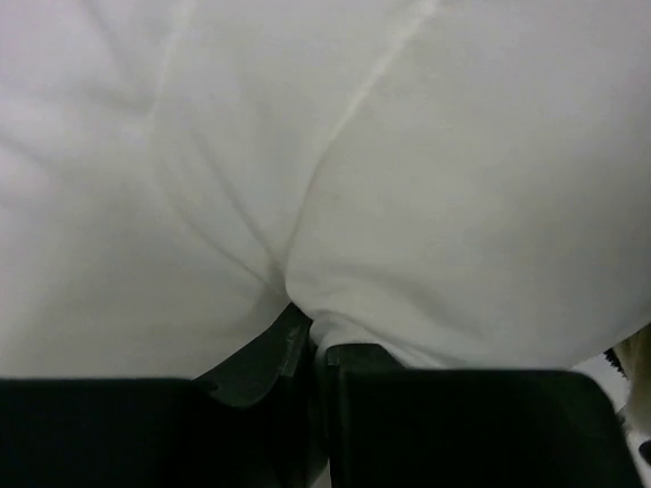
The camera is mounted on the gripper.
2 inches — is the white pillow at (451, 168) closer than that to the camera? No
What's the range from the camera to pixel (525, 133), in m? 0.127
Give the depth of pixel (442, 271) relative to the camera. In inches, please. 4.8
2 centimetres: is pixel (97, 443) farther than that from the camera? Yes
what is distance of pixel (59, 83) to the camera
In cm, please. 16.0
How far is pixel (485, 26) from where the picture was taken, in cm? 13.1
